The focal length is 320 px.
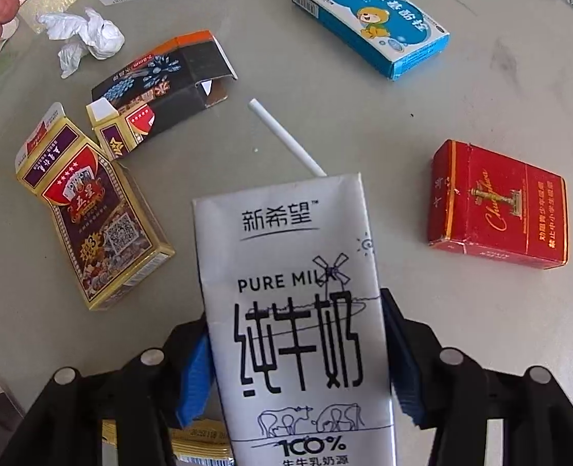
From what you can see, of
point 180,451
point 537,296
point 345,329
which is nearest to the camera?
point 345,329

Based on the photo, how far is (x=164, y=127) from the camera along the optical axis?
18.2 centimetres

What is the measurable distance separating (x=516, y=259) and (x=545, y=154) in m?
0.092

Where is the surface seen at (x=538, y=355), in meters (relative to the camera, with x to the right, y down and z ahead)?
(0.153, 0.078, 0.137)

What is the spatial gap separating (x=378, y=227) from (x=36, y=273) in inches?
9.24

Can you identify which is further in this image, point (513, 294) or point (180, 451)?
point (513, 294)

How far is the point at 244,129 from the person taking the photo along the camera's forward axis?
18.2cm

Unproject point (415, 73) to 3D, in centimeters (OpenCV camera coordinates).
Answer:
(8.6, -10.8, 18.2)

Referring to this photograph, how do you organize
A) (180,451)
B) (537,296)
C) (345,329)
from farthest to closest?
(537,296), (180,451), (345,329)

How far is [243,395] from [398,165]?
0.144 metres

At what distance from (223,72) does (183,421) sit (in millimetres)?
177

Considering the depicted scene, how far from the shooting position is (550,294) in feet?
0.472

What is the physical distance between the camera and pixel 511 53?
0.182 meters

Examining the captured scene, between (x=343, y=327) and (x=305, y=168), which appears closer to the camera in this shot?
(x=343, y=327)

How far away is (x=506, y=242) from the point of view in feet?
0.435

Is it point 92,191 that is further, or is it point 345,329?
point 92,191

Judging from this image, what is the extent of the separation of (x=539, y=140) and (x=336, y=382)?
8.47 inches

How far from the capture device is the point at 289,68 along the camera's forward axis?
0.623ft

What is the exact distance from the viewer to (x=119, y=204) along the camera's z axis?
158mm

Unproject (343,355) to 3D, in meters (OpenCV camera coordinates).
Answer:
(0.015, 0.034, 0.081)

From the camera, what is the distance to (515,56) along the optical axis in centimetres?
18.2

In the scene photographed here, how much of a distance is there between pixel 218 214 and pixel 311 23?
7.47 inches

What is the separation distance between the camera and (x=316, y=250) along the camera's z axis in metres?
0.086
